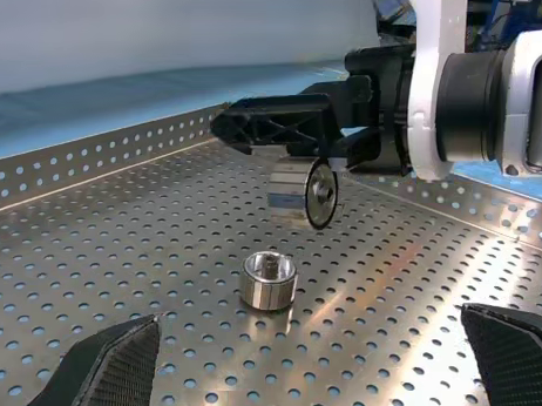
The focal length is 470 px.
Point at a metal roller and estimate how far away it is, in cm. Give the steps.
Position in the image: (304, 188)
Edge pixels: (303, 157), (303, 227)
Size in pixels = 227 − 157 = 70 px
Real size ≈ 3.5 cm
Depth = focal length × real size / size in pixels = 470 × 3.5 / 70 = 23.5 cm
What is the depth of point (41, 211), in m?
0.38
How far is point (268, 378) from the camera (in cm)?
26.1
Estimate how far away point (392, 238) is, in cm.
39.7
